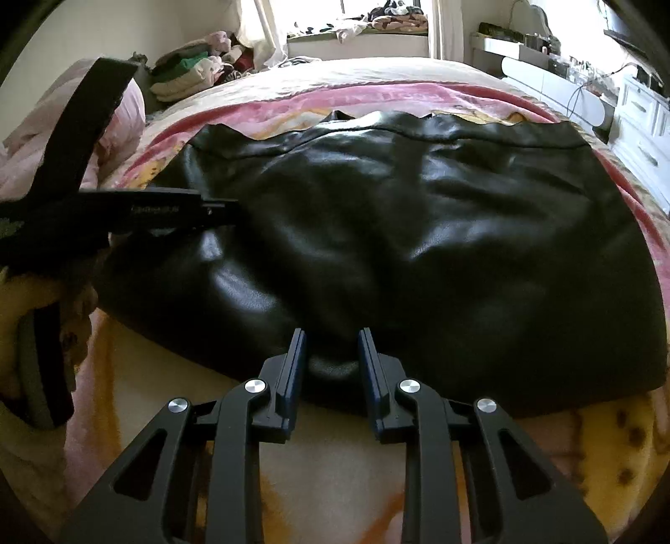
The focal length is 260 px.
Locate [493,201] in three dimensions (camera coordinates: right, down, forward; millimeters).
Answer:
(97, -44, 130)

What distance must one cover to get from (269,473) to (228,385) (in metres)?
0.053

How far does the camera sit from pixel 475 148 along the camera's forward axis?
156 mm

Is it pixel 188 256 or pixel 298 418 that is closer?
pixel 298 418

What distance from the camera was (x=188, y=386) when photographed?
0.122 metres

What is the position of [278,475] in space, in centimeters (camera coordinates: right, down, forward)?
(-2.6, 9.4, 9.1)

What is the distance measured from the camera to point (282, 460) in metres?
0.096

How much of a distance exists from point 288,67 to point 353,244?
1.569 metres

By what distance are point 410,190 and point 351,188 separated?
36 mm

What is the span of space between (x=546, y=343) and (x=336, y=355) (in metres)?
0.104

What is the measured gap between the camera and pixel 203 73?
118.0 cm

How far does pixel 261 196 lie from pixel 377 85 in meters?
0.486

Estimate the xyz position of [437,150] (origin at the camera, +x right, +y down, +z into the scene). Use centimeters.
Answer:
(7.8, -9.4, 16.6)

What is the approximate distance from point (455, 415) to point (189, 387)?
0.137m

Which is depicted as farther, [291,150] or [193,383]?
[291,150]

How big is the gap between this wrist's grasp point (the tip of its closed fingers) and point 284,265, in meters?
0.051

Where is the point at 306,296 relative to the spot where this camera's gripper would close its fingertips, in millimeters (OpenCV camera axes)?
(-15, -25, 0)

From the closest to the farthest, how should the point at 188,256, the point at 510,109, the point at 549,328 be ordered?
1. the point at 549,328
2. the point at 188,256
3. the point at 510,109

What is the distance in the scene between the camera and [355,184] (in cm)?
15.4

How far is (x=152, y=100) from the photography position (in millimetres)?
1186

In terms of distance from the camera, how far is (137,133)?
56.8 cm

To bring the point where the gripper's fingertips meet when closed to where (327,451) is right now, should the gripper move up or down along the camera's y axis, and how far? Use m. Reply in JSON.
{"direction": "down", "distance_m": 0.045}

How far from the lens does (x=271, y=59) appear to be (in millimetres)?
1642

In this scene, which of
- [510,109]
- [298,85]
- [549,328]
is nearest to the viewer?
[549,328]

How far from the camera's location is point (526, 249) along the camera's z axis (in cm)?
10.8

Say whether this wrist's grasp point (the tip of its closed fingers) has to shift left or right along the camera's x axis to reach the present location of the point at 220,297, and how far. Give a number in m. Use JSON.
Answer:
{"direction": "left", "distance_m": 0.065}

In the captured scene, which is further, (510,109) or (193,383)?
(510,109)
